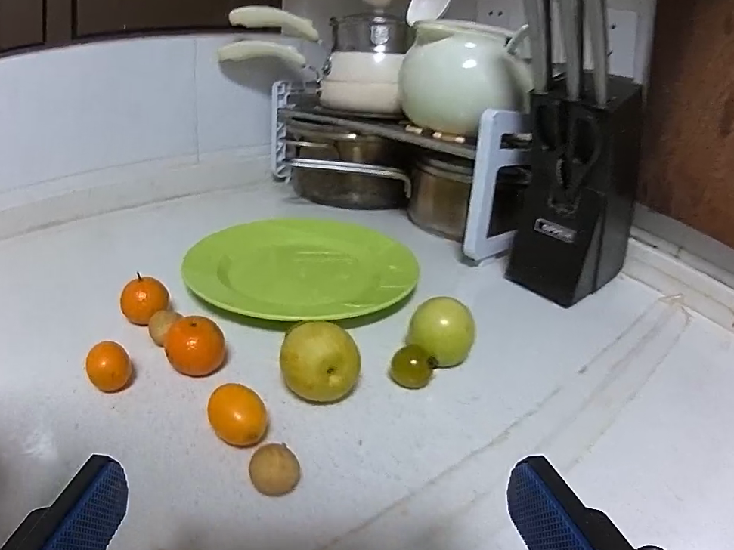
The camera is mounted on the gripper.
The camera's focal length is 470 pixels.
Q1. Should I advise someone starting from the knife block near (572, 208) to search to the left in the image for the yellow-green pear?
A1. yes

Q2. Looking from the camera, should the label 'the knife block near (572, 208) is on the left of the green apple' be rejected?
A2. yes

